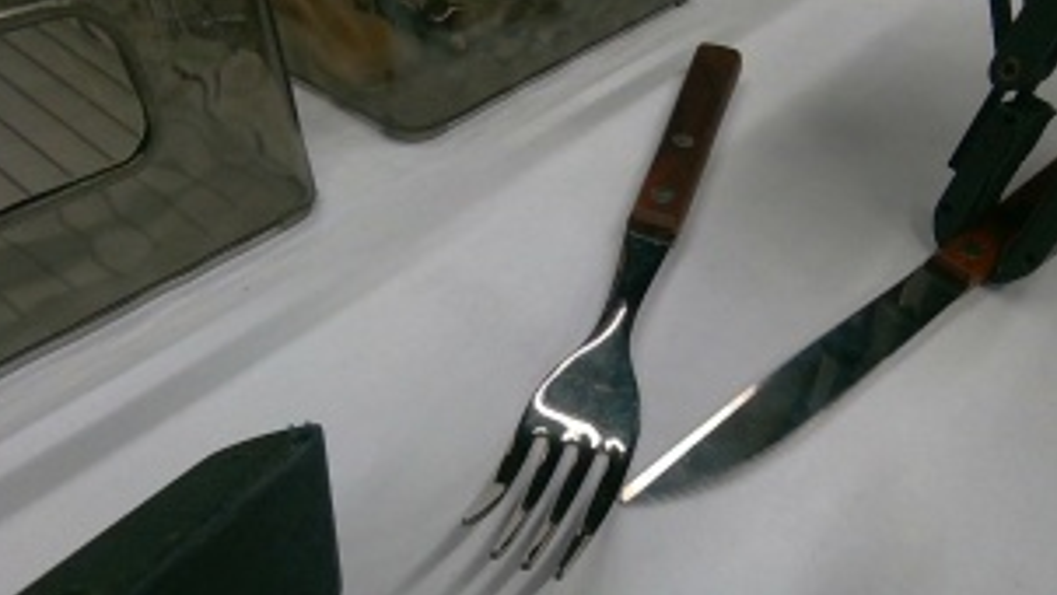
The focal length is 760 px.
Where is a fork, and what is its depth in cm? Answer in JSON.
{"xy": [579, 421], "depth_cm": 16.2}
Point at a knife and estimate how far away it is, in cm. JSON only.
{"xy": [813, 376], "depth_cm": 17.9}
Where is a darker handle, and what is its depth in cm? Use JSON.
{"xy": [670, 183], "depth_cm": 20.4}
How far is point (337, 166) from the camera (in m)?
0.208
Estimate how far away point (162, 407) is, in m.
0.153
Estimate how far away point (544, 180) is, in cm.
21.5
